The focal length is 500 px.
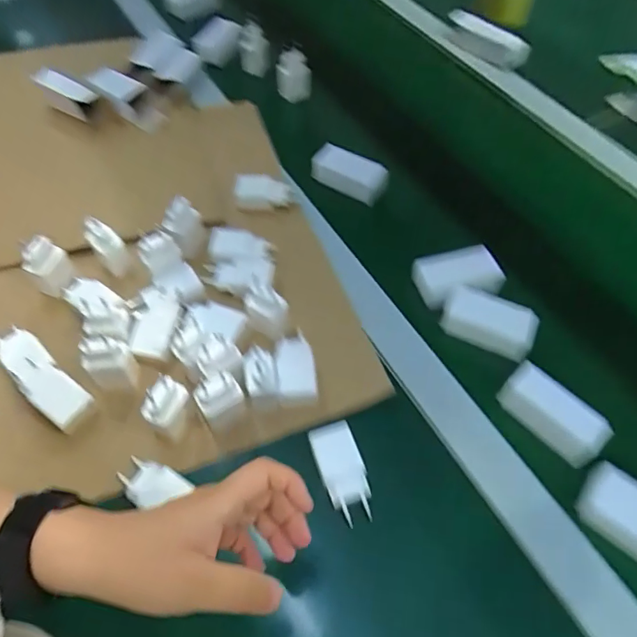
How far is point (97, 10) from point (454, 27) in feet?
2.338

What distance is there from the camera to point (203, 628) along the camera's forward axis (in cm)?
40.2

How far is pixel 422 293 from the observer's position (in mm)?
572

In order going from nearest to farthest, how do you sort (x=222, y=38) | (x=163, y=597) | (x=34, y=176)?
(x=163, y=597) → (x=34, y=176) → (x=222, y=38)

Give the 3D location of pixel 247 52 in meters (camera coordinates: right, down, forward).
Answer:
(-0.115, -0.435, 0.812)

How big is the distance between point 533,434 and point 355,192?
0.369 metres

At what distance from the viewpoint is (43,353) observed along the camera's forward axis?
1.627ft

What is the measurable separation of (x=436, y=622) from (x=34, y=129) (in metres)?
0.797

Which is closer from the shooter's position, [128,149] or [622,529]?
[622,529]

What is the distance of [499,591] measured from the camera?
39.4 centimetres

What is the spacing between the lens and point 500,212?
0.699m

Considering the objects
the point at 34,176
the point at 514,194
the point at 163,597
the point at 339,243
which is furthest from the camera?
the point at 34,176

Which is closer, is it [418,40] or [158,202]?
[158,202]

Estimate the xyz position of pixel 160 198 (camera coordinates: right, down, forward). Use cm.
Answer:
(-23.1, -17.6, 72.8)

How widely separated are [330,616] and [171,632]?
0.128 meters

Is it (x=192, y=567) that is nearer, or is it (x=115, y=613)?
(x=192, y=567)

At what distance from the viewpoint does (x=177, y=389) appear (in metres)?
0.450

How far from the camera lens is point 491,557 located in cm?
40.4

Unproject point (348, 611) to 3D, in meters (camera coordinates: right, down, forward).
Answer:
(0.025, 0.241, 0.410)

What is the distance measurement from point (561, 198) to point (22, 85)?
76.1 centimetres

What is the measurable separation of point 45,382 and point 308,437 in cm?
25.6

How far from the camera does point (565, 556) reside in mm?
442

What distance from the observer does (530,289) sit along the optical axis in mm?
694
